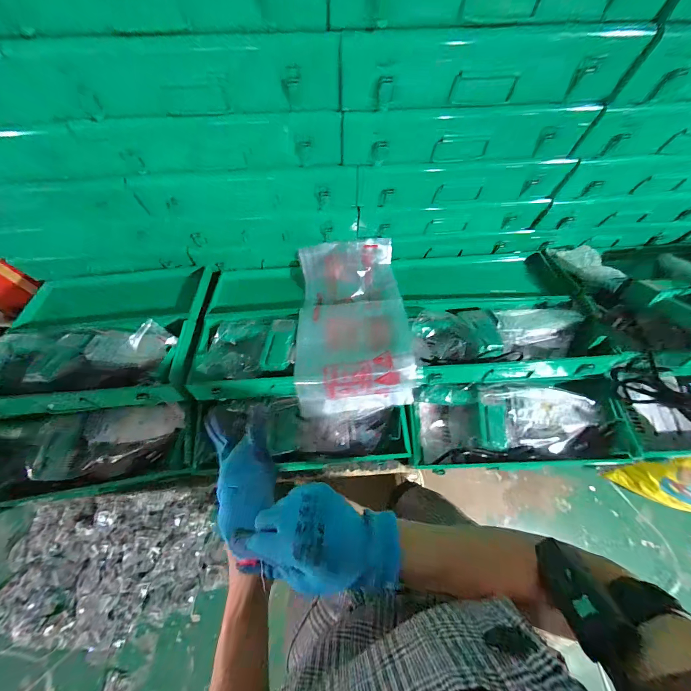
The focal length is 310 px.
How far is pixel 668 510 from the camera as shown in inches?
42.36

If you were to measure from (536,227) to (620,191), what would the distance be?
13.1 centimetres

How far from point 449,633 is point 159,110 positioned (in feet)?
1.99

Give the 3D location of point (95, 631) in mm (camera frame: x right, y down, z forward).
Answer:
(-805, 919, 993)

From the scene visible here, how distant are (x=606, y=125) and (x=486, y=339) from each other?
342mm

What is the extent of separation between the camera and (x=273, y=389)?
20.24 inches

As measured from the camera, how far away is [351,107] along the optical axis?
401 mm

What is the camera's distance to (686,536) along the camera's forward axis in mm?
1079

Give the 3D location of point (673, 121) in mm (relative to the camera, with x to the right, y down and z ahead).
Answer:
(463, -316, 435)

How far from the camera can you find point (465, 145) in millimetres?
456

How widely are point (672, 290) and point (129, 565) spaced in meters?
1.61

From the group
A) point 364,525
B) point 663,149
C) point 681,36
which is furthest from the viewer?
point 663,149

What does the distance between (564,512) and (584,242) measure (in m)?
1.00

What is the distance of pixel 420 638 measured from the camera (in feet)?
0.68

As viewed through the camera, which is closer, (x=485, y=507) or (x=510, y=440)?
(x=510, y=440)

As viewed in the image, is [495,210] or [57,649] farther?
[57,649]

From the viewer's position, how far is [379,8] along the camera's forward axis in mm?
316

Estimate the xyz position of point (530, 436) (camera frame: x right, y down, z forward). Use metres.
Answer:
(0.332, 0.163, 0.553)

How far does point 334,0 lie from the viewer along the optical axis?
0.32m

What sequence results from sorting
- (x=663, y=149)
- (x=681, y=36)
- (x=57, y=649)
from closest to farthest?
(x=681, y=36) → (x=663, y=149) → (x=57, y=649)

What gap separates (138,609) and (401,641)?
50.87 inches

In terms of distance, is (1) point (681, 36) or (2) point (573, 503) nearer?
(1) point (681, 36)

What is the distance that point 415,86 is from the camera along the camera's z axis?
38.2cm
